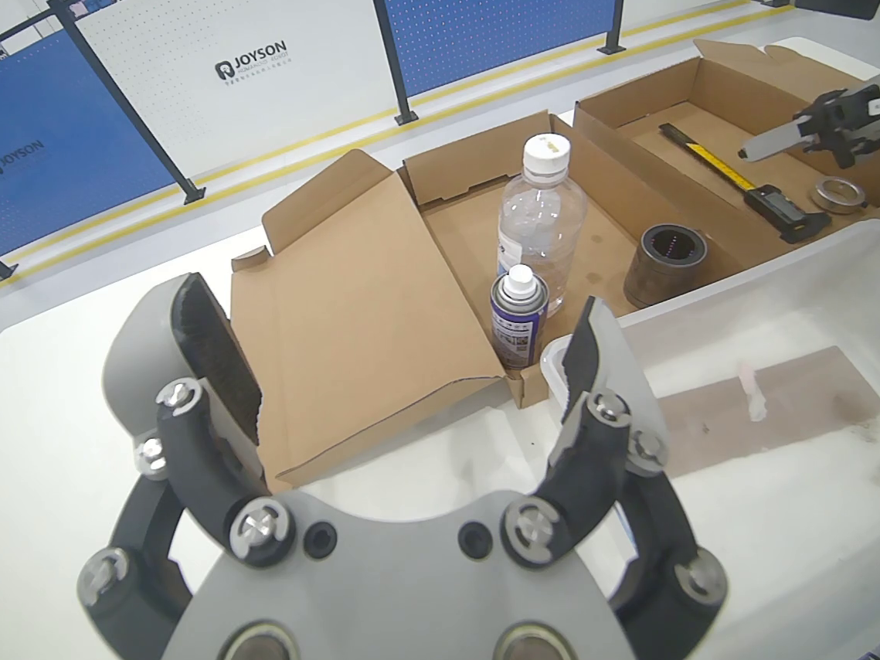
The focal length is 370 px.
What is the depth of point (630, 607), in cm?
6.2
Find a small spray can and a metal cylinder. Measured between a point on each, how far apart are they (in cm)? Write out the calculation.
Small spray can: at (519, 295), depth ~ 27.3 cm
Metal cylinder: at (671, 253), depth ~ 32.7 cm
Gap across the image ~ 16.1 cm
Depth gap = 32.7 - 27.3 = 5.4 cm
Total distance = sqrt(gap across the image**2 + depth gap**2) = sqrt(16.1**2 + 5.4**2) = 17.0 cm
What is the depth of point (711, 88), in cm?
49.3
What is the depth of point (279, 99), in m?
2.172
